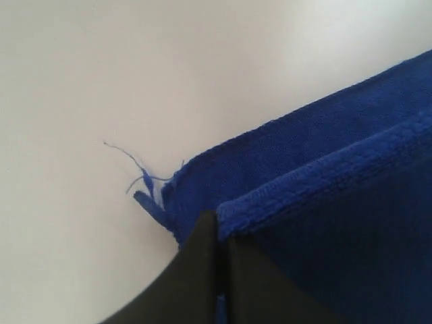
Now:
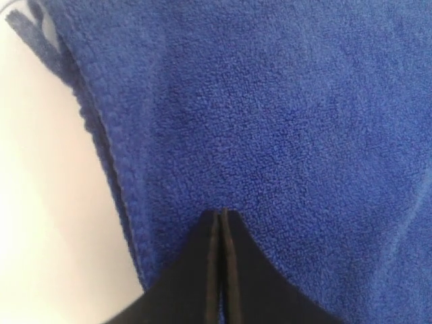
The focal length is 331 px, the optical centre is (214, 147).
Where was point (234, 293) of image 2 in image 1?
on the gripper
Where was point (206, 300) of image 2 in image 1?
on the gripper
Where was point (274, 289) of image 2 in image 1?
on the gripper
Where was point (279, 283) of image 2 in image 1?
on the gripper
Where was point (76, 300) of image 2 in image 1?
out of view
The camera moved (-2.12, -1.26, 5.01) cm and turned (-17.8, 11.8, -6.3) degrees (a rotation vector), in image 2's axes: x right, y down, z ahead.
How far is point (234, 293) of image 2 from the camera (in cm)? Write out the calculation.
In image 1: it moves with the camera, so can't triangulate
Estimated depth ≈ 6.9 cm
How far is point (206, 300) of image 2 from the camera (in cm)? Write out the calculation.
In image 1: it moves with the camera, so can't triangulate
Estimated depth ≈ 6.7 cm
